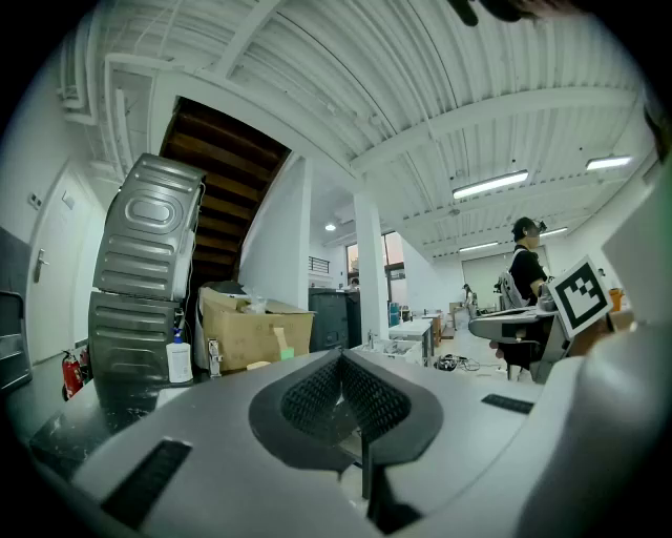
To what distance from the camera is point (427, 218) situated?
9.785ft

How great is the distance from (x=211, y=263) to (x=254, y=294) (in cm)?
192.2

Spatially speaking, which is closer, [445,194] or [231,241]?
[231,241]

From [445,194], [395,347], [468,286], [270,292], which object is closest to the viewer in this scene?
[395,347]

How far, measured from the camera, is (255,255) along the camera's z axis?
6.493 ft

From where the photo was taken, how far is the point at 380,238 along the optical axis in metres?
1.983

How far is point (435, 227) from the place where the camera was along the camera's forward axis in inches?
141.00

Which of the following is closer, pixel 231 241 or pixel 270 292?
pixel 270 292

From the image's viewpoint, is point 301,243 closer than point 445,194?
Yes

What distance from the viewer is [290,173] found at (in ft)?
5.594

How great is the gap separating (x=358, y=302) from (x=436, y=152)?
7.240 ft

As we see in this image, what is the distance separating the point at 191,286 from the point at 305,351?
7.700ft

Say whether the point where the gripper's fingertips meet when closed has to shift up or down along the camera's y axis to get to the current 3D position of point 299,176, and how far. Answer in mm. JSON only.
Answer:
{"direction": "up", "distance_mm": 1056}

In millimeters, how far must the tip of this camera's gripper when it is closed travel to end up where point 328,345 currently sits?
1475

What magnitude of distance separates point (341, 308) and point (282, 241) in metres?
0.932

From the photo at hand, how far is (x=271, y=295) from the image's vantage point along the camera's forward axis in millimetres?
1473

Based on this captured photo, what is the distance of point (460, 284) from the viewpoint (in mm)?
5261

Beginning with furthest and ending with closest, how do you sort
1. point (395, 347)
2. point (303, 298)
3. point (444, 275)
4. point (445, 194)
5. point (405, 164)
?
point (444, 275) → point (445, 194) → point (405, 164) → point (395, 347) → point (303, 298)

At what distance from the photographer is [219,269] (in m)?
2.199

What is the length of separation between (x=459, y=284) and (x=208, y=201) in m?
7.349

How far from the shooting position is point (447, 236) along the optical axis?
410.9 cm

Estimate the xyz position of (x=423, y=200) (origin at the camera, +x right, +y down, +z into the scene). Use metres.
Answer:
(1.552, -1.300, 2.620)

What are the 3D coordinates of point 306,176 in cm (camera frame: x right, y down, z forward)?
(-34.6, -95.9, 146.3)

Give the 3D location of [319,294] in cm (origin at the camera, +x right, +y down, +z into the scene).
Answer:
(-19.5, 23.8, 150.5)

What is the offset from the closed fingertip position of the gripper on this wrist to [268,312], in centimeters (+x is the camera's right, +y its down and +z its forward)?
(-42.5, 19.4, 75.1)

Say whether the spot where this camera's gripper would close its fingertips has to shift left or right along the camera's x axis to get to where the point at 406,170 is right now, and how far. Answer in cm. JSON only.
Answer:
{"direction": "right", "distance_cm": 95.2}

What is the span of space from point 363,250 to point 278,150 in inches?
61.21
